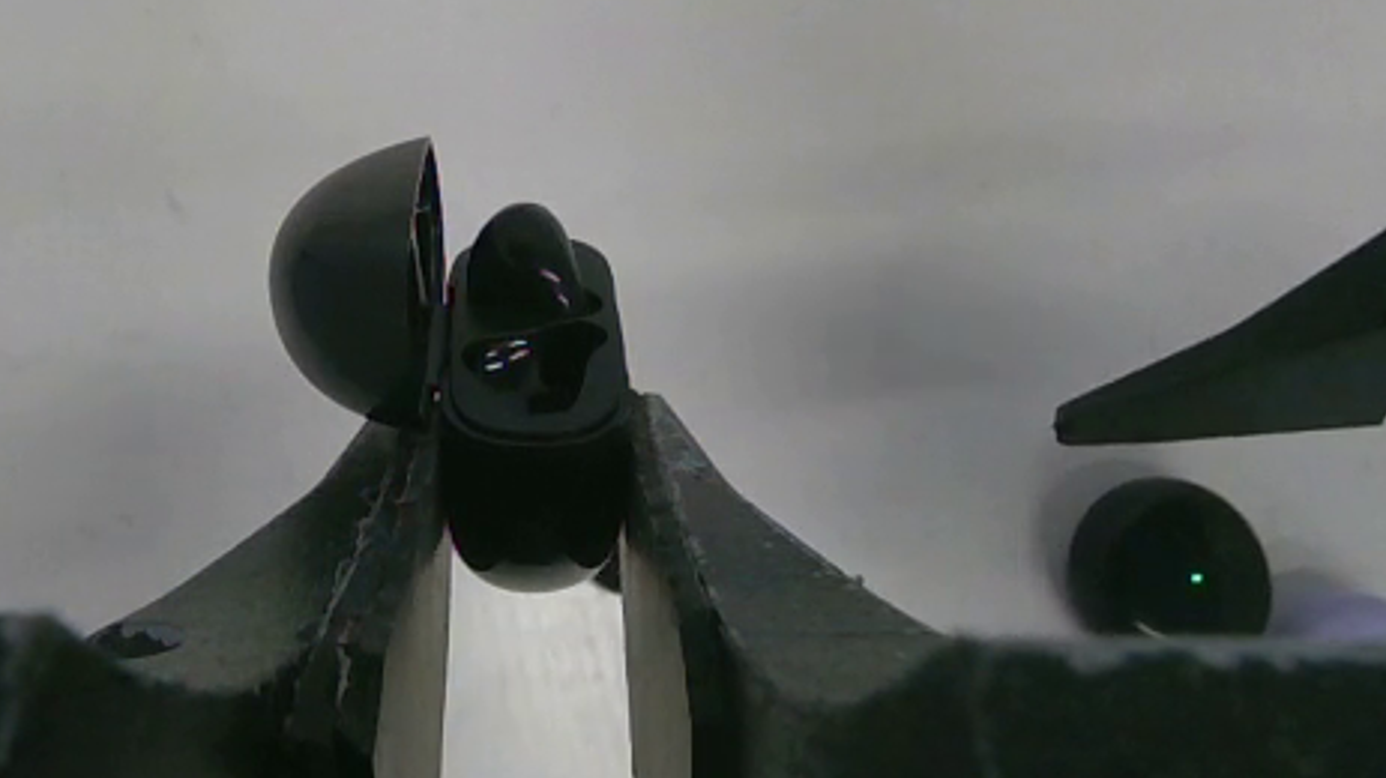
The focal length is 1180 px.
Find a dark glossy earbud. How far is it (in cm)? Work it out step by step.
Position in the image: (1168, 561)
Edge pixels: (1070, 558), (1264, 558)
Size in pixels = 1264 − 1070 = 194 px
Actual size ≈ 4.7 cm
Distance from the camera = focal length × actual size ÷ size in pixels = 1180 × 4.7 ÷ 194 = 28.6 cm
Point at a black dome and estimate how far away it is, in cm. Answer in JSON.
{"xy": [363, 246], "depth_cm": 12.1}
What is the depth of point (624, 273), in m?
0.30
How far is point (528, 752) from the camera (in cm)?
27.0
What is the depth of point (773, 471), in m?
0.29
